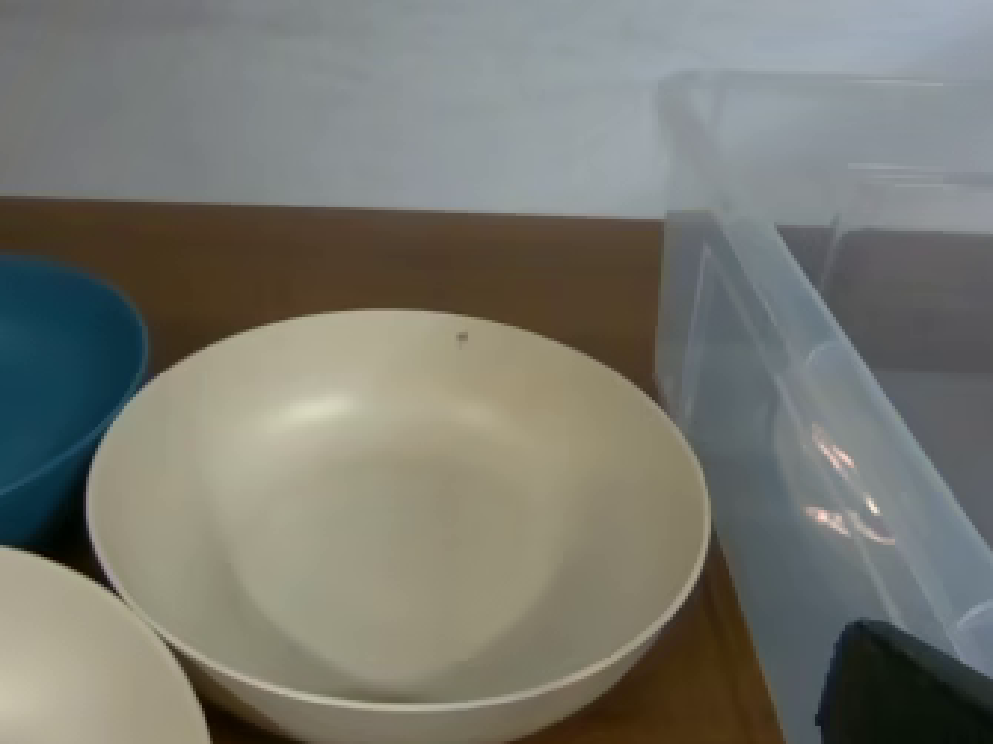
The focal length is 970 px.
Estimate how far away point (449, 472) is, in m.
0.39
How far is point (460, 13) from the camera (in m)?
0.56
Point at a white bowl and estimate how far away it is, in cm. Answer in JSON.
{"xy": [395, 502], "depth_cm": 37.1}
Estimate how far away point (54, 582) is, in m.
0.27
